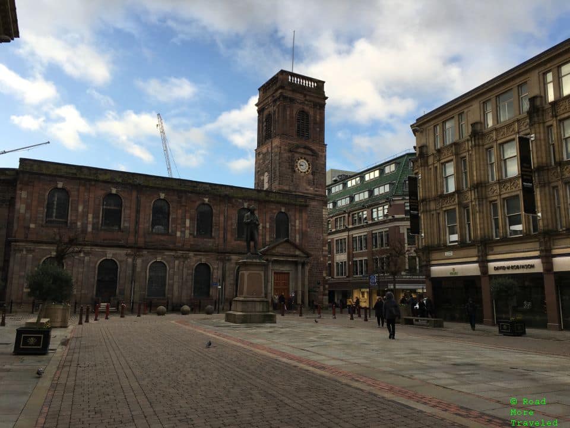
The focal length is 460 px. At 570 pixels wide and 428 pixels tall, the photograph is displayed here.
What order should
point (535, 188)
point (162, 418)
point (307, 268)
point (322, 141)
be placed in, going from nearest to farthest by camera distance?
1. point (162, 418)
2. point (535, 188)
3. point (307, 268)
4. point (322, 141)

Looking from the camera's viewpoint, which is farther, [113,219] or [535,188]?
[113,219]

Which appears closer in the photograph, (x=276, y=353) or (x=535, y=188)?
(x=276, y=353)

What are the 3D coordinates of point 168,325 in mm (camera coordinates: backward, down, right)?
(-24703, 5963, -6217)

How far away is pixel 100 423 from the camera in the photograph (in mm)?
6395

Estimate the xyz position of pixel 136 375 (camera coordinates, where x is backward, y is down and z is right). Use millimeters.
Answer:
(-9922, 3481, -3200)

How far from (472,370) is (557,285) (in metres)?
17.2

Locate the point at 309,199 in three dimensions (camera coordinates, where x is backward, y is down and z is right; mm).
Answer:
(-56656, -1787, 2954)

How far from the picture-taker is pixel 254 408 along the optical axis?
7.25 meters

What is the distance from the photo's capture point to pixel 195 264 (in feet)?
148

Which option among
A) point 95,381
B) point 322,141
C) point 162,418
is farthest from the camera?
point 322,141

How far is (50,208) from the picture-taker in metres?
40.5

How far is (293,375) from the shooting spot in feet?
33.1

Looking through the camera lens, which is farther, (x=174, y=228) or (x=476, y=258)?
(x=174, y=228)

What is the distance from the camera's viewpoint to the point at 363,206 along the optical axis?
64.1m

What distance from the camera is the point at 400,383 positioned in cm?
912

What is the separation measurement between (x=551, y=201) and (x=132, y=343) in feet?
74.2

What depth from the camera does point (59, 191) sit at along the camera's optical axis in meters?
41.0

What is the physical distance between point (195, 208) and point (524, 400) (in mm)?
41251

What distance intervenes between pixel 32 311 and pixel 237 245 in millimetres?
19528

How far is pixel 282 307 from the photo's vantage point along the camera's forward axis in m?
39.4

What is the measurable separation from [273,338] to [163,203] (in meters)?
30.6

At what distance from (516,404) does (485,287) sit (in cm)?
2319
